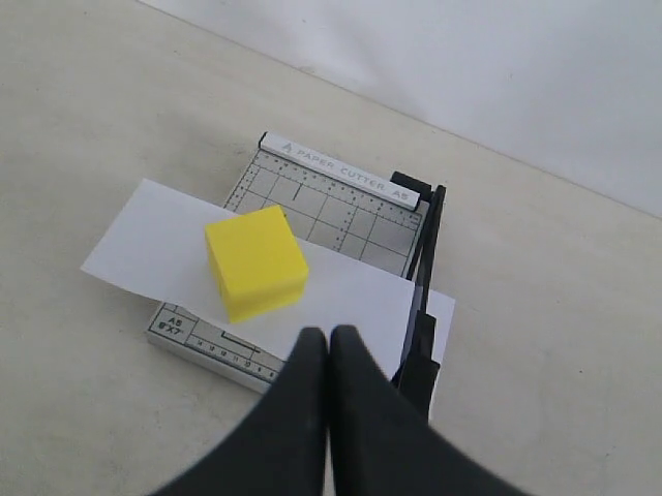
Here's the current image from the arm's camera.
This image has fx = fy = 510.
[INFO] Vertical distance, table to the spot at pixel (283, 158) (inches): 1.5
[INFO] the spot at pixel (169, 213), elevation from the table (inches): 1.5
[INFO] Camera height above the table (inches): 17.2
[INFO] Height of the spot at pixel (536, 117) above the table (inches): 2.7
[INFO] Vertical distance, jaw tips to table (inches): 12.5
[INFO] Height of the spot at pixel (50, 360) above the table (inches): 0.0
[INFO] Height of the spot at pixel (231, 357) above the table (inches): 1.4
